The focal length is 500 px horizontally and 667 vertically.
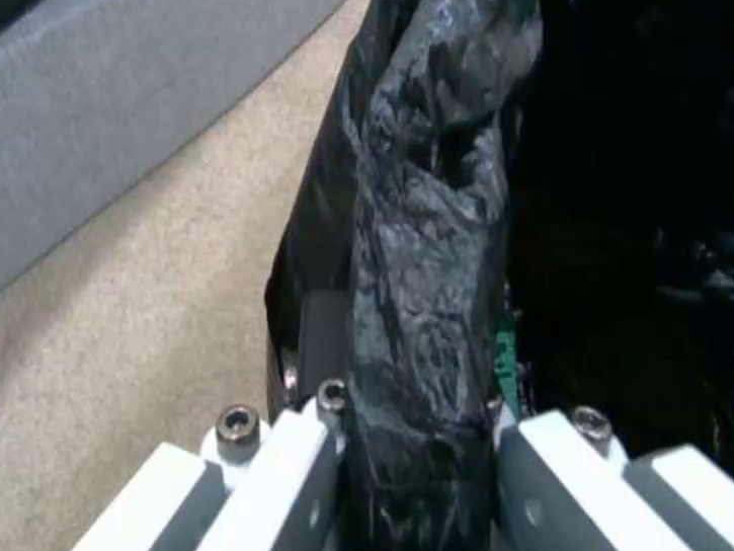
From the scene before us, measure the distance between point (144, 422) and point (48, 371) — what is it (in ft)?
0.355

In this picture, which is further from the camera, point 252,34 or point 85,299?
point 252,34

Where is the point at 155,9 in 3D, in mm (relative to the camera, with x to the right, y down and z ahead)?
(-214, -202, 485)

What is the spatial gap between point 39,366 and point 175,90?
26.3 centimetres

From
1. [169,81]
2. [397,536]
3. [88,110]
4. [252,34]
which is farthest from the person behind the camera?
[252,34]

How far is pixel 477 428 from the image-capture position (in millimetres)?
91

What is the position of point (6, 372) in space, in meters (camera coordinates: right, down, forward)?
(-0.347, 0.070, 0.448)

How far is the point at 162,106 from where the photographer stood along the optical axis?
0.542 m

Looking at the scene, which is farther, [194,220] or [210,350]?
[194,220]

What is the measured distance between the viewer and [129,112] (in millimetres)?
511

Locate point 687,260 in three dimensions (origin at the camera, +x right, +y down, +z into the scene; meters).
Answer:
(0.156, -0.005, 0.251)

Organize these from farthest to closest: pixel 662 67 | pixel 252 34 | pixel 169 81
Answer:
pixel 252 34
pixel 169 81
pixel 662 67

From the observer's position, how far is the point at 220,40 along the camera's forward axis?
570 millimetres

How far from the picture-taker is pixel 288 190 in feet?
1.913

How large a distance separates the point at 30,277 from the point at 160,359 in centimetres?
16.8

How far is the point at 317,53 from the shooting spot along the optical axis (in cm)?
70.5

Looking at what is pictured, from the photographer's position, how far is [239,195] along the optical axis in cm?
57.4

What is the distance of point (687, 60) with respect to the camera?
0.203 metres

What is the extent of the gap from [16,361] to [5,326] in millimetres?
37

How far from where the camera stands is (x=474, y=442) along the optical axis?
0.092 m

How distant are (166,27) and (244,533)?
1.713ft

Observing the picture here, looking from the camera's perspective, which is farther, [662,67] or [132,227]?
[132,227]

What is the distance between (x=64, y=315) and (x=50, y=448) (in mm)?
108
